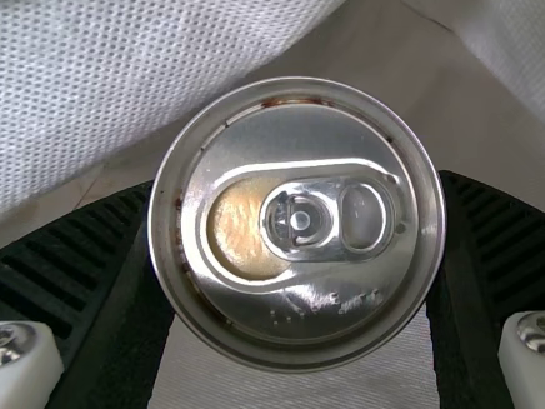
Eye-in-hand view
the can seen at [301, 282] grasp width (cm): 5.5
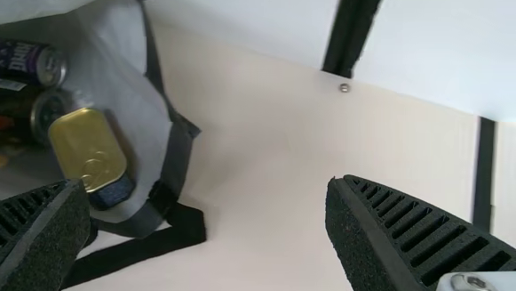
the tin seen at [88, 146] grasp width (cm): 5.8
